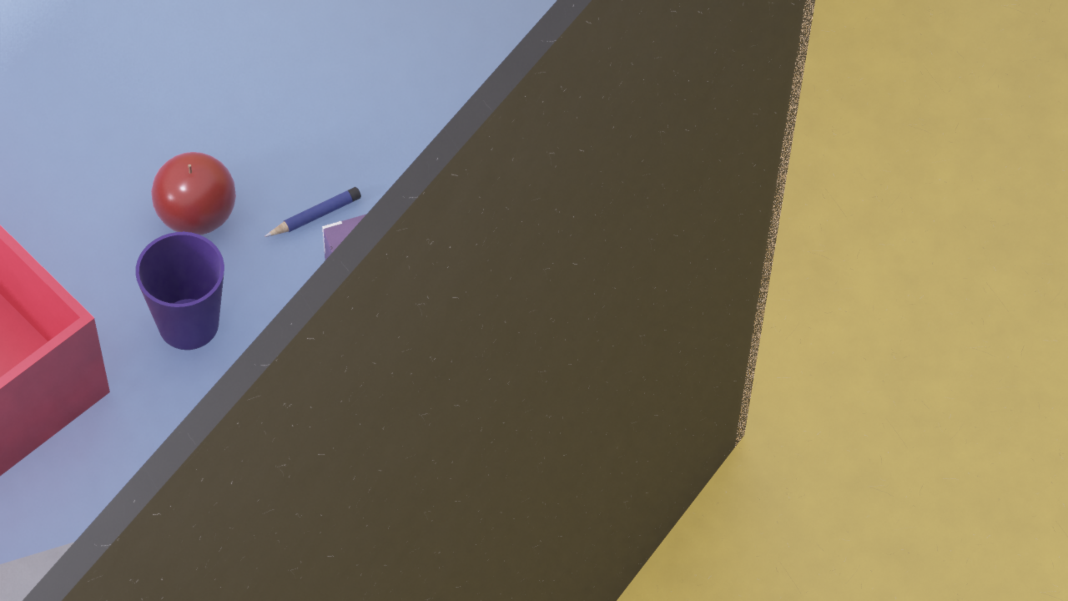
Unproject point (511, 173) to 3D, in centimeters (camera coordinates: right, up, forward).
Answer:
(-1.6, 9.3, 216.0)

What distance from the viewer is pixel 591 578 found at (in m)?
3.026

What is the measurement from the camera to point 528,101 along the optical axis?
2.109 m

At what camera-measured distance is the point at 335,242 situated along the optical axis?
8.105 feet

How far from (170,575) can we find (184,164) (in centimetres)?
59.1

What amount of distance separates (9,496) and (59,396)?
0.300ft

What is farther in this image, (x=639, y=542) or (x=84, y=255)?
(x=639, y=542)

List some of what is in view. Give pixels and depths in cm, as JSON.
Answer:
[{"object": "cup", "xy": [183, 287], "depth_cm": 249.3}]

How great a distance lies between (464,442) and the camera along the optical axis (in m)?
2.408

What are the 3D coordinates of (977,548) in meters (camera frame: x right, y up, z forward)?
(0.483, -0.270, 3.218)

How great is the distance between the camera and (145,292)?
2.410m

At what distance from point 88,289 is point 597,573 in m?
0.747

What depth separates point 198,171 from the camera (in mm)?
2499

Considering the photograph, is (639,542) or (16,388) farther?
(639,542)

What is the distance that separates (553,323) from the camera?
2.445 meters

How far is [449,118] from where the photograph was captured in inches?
102.85

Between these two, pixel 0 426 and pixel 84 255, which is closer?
pixel 0 426

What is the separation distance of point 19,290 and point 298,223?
0.814 ft
